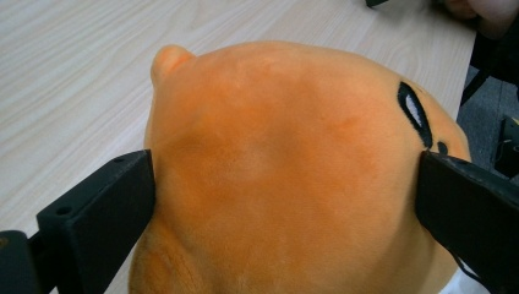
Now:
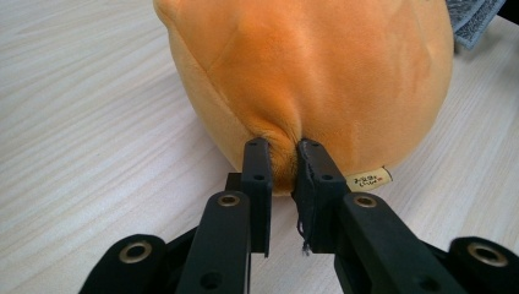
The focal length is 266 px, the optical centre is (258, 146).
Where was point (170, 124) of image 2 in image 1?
[80, 58]
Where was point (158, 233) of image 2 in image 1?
[80, 133]
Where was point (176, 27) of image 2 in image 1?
moved
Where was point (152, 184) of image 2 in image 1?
[70, 102]
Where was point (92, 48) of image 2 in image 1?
out of view
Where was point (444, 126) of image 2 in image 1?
[316, 37]
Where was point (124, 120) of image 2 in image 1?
[35, 59]
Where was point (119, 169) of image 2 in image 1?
[37, 95]
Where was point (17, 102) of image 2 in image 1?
out of view
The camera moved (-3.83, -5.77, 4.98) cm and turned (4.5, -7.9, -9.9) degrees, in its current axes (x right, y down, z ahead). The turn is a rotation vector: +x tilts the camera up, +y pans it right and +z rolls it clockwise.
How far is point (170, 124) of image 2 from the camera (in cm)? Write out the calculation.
Match in image 1: (80, 58)
Lens distortion: small
With the camera's turn undone = (80, 58) rotated by (-4.5, 7.9, 9.9) degrees = (146, 63)
Parallax in y = 63 - 124 = -61 px
Pixels from centre = 63 - 146 = -83 px
Depth = (focal length * move down - pixels from centre * move ahead) / parallax = (266 * (-5.77) - (-83) * 4.98) / (-61) = (-1534.82 - (-413.34)) / (-61) = -1121.48 / (-61) = 18.4 cm
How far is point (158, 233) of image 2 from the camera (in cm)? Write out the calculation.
Match in image 1: (80, 133)
Lens distortion: small
With the camera's turn undone = (80, 133) rotated by (-4.5, 7.9, 9.9) degrees = (132, 129)
Parallax in y = 129 - 233 = -104 px
Pixels from centre = 129 - 146 = -17 px
Depth = (focal length * move down - pixels from centre * move ahead) / parallax = (266 * (-5.77) - (-17) * 4.98) / (-104) = (-1534.82 - (-84.66)) / (-104) = -1450.16 / (-104) = 13.9 cm
